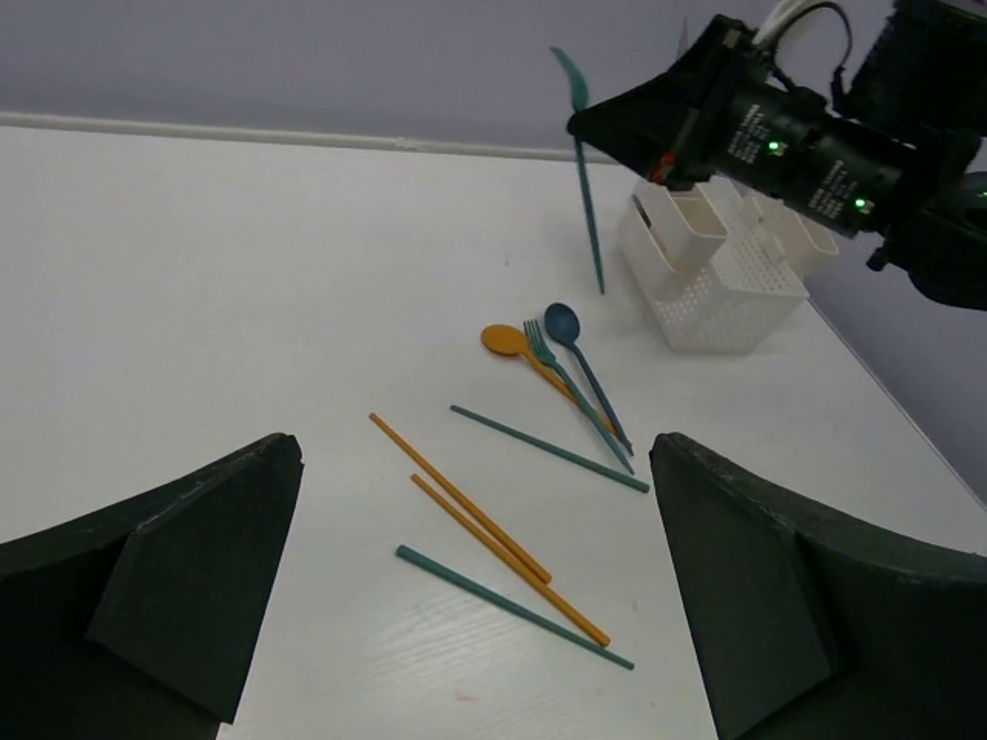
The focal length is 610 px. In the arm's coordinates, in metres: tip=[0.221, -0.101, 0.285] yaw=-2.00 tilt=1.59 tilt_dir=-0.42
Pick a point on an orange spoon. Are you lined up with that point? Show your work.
Orange spoon: at (505, 339)
Going straight down, the gripper lands at: (332, 696)
Offset right in the picture ≈ 0.105 m
Offset up in the picture ≈ 0.311 m
Picture right, in the arm's axes = (cos(yaw), sin(yaw)) = (cos(-2.00), sin(-2.00)) = (-0.416, -0.909)
Picture up, in the arm's axes = (-sin(yaw), cos(yaw)) = (0.909, -0.416)
Move = offset right * picture right + offset up * picture up = 0.105 * (-0.416, -0.909) + 0.311 * (0.909, -0.416) = (0.239, -0.225) m
Target = tip + move = (0.221, -0.101) + (0.239, -0.225) = (0.460, -0.326) m
Distance to move = sqrt(0.239^2 + (-0.225)^2) = 0.328 m
Lined up (within 0.02 m)? 0.328 >= 0.02, so no
